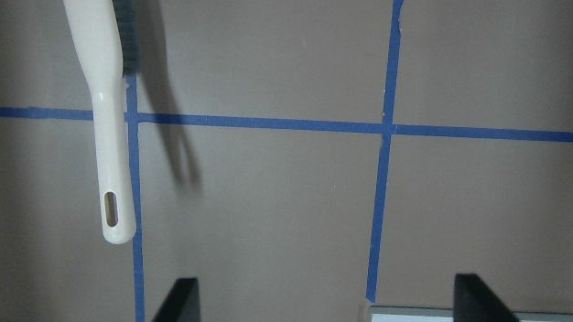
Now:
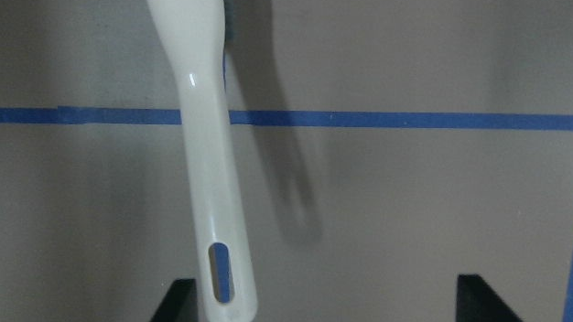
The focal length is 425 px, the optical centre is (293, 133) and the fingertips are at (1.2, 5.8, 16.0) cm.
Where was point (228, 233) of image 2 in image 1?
[116, 186]
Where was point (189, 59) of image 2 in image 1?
[98, 84]
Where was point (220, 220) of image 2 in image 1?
[112, 179]
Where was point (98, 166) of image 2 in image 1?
[55, 147]
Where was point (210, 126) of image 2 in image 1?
[108, 125]
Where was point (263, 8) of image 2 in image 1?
[160, 48]
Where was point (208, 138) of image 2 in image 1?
[108, 132]
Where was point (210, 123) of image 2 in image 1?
[108, 123]
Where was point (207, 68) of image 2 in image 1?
[108, 90]
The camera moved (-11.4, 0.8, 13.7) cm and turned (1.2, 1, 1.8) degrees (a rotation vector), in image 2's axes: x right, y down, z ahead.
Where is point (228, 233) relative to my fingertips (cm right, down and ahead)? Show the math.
Match in image 1: (116, 186)
Lens distortion: small
With the camera's turn undone = (116, 186) rotated by (-1.2, -1, -1.8) degrees = (109, 201)
Disparity in x = 109 − 228 = -119 px
Pixels from centre = 109 − 293 = -184 px
Depth = (focal length × move right − pixels from centre × move ahead) / disparity = (425 × (-11.4) − (-184) × 13.7) / (-119) = (-4845 − (-2520.8)) / (-119) = -2324.2 / (-119) = 19.5 cm
Right of the camera = (x − centre x) × depth / focal length = (228 − 293) × 19.5 / 425 = -3.0 cm
Down from the camera = (y − centre y) × depth / focal length = (233 − 133) × 19.5 / 425 = 4.6 cm
From the fingertips = (right, down, depth) − fingertips = (-3.0, 4.6, 19.5) − (1.2, 5.8, 16.0) = (-4.2, -1.2, 3.5) cm
If I closed now, would that point be between the fingertips? no
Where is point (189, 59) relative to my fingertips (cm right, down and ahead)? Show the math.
Match in image 1: (98, 84)
Lens distortion: small
With the camera's turn undone = (98, 84) rotated by (-1.2, -1, -1.8) degrees = (88, 99)
Disparity in x = 88 − 189 = -101 px
Pixels from centre = 88 − 293 = -205 px
Depth = (focal length × move right − pixels from centre × move ahead) / disparity = (425 × (-11.4) − (-205) × 13.7) / (-101) = (-4845 − (-2808.5)) / (-101) = -2036.5 / (-101) = 20.2 cm
Right of the camera = (x − centre x) × depth / focal length = (189 − 293) × 20.2 / 425 = -4.9 cm
Down from the camera = (y − centre y) × depth / focal length = (59 − 133) × 20.2 / 425 = -3.5 cm
From the fingertips = (right, down, depth) − fingertips = (-4.9, -3.5, 20.2) − (1.2, 5.8, 16.0) = (-6.1, -9.3, 4.2) cm
If I closed now, would that point be between the fingertips? no
